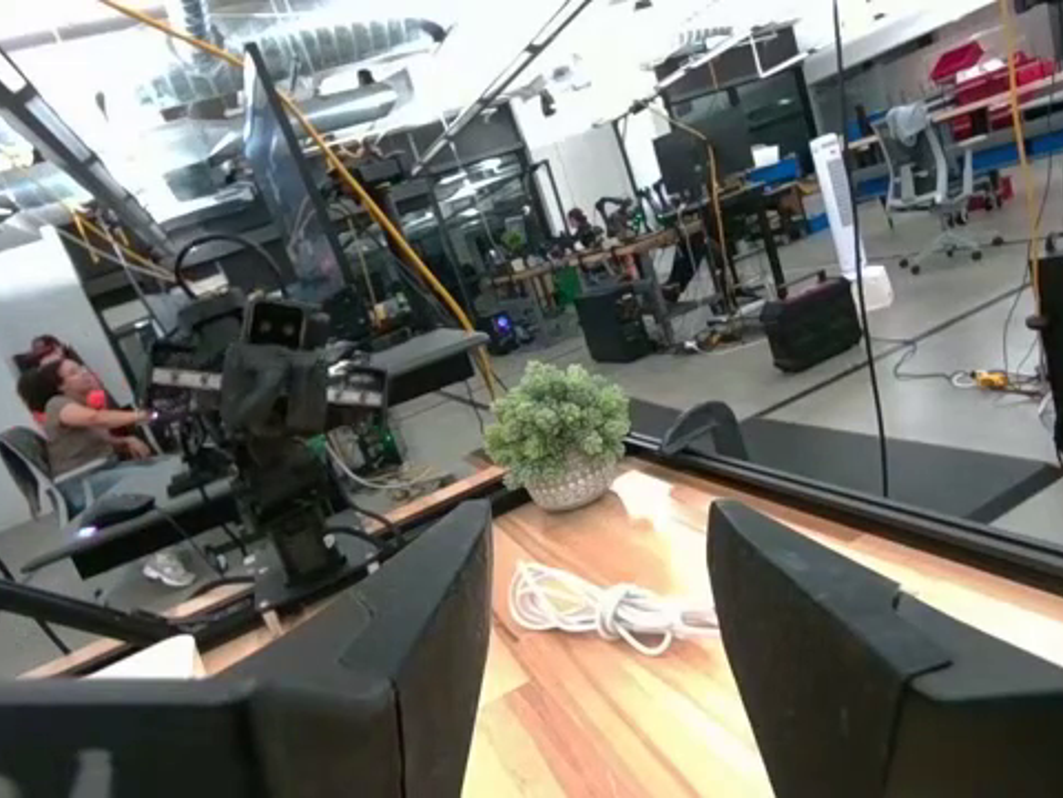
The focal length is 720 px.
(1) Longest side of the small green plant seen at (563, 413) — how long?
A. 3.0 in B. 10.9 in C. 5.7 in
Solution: C.
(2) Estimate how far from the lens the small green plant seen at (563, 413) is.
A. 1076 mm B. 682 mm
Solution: B.
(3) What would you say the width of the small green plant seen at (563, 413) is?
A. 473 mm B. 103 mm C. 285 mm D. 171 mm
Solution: B.
